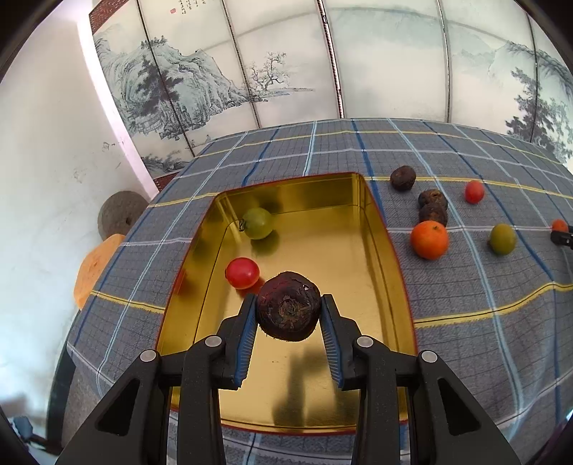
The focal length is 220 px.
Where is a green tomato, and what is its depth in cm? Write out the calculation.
Position in the image: (257, 223)
Endpoints: (244, 213), (270, 233)
Size in pixels = √((270 - 244)² + (233 - 213)²) = 33 px
Physical size ≈ 3.6 cm
Distance from the camera = focal length × physical size / size in pixels = 220 × 3.6 / 33 = 24.0 cm
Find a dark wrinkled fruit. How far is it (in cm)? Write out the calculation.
Position in the image: (288, 311)
Endpoints: (256, 306), (321, 306)
Size in pixels = 321 - 256 = 65 px
Physical size ≈ 3.2 cm
Distance from the camera = focal length × physical size / size in pixels = 220 × 3.2 / 65 = 10.8 cm
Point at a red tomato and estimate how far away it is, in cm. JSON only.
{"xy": [242, 273], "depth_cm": 19.4}
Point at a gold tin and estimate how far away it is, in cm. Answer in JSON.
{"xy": [376, 222], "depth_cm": 19.0}
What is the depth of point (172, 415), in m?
0.126
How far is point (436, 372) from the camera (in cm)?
5.1
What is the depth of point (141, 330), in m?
0.195
